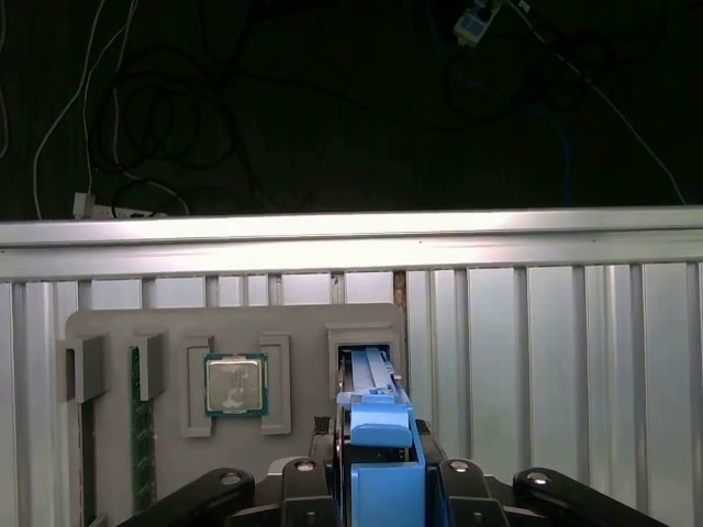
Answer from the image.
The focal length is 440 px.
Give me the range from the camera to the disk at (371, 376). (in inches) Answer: 7.4 inches.
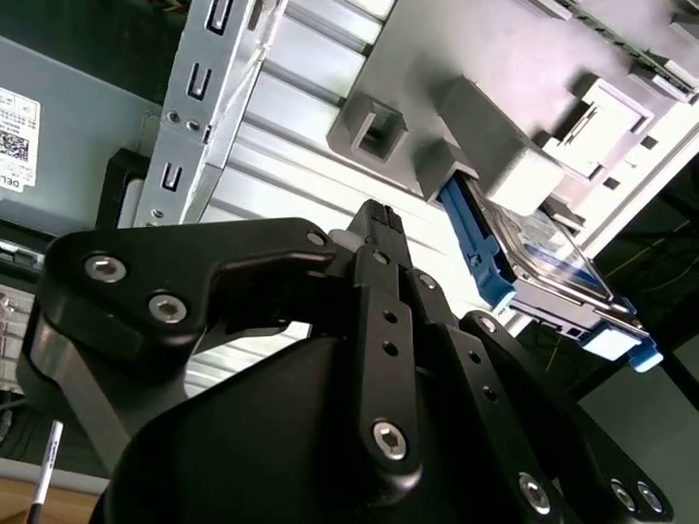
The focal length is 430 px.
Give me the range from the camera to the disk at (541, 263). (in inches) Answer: 9.5 inches.
